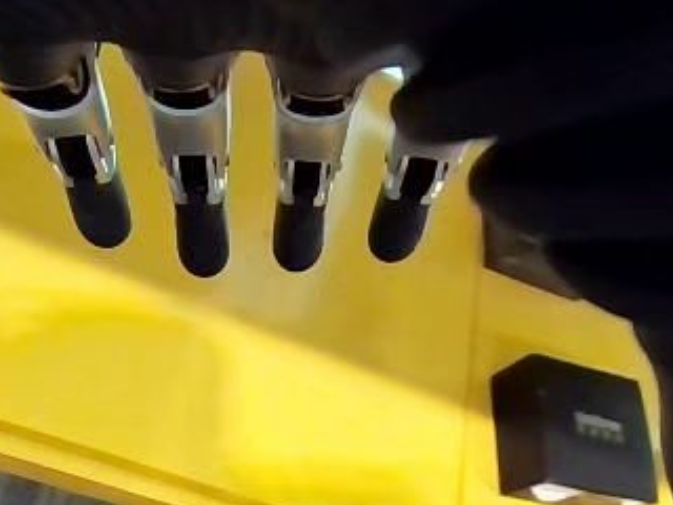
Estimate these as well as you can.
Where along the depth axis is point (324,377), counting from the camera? 15.6 inches
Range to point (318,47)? 3.4 inches
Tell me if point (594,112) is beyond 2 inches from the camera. yes
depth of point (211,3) 3.3 inches
